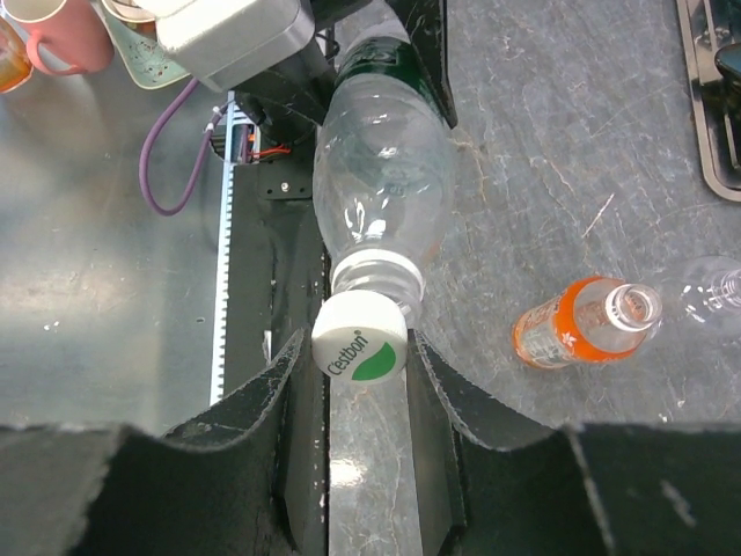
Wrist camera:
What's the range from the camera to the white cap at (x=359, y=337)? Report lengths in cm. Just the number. 13.2
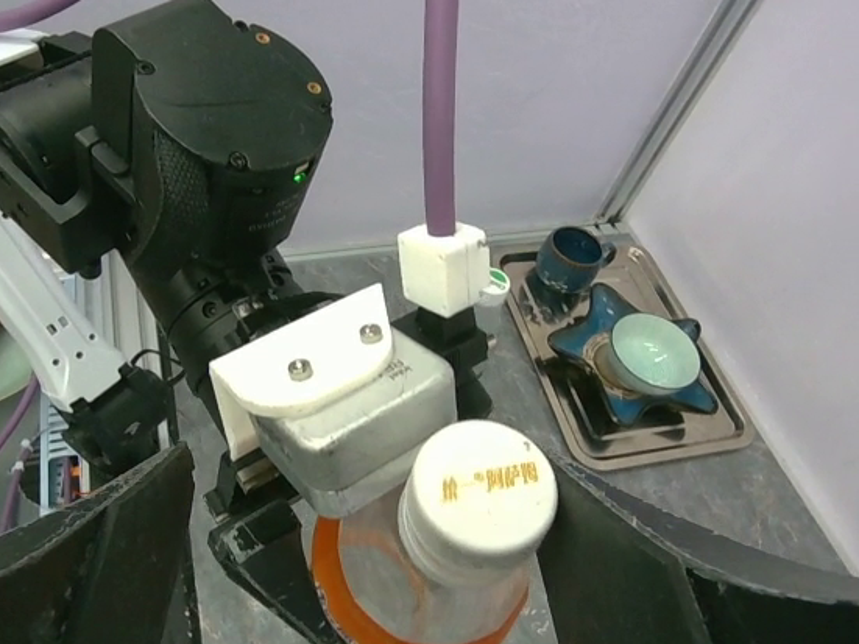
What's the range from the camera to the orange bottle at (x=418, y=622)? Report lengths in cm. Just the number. 15.1
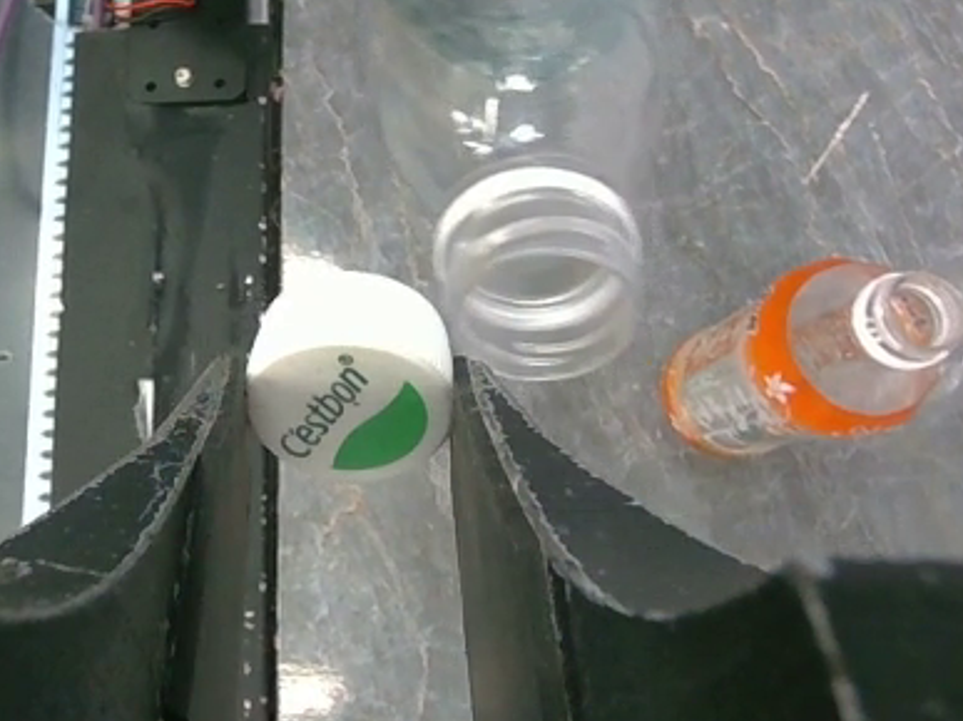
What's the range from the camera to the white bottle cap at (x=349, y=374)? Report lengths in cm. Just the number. 13.3
